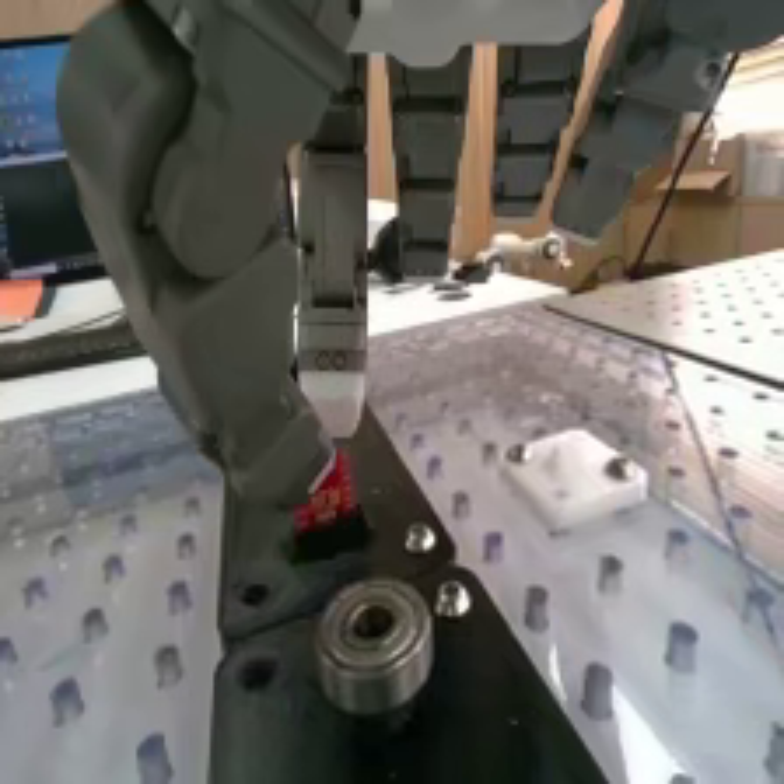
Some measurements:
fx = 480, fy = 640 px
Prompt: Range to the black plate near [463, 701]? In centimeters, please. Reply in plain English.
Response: The camera sees the black plate near [463, 701] at a depth of 9.8 cm.

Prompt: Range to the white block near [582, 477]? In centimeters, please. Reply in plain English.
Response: The camera sees the white block near [582, 477] at a depth of 16.6 cm.

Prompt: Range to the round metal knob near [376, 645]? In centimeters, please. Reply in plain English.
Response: The camera sees the round metal knob near [376, 645] at a depth of 9.2 cm.

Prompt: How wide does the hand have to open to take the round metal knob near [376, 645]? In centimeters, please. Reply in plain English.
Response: The width across the round metal knob near [376, 645] works out to 2.3 cm.

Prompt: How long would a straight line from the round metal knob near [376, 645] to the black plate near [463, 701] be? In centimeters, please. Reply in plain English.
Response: Measured point to point, the round metal knob near [376, 645] and the black plate near [463, 701] are 2.1 cm apart.

